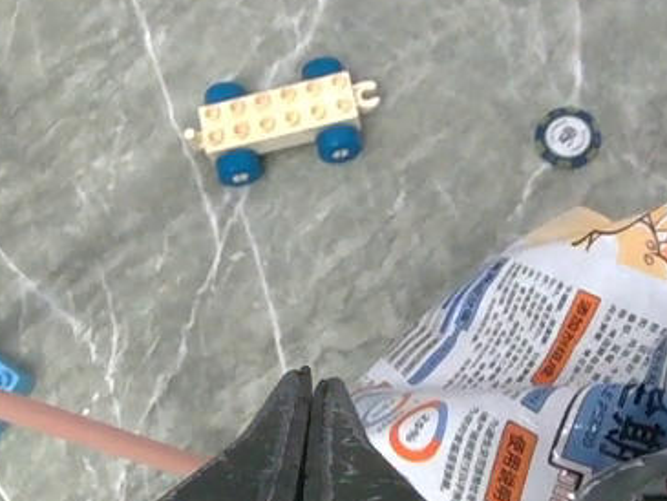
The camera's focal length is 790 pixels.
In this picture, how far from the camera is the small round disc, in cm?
About 48 cm from the camera.

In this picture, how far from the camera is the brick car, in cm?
About 48 cm from the camera.

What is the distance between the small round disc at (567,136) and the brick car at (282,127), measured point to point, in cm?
About 17 cm, straight-line.

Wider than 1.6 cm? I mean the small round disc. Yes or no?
yes

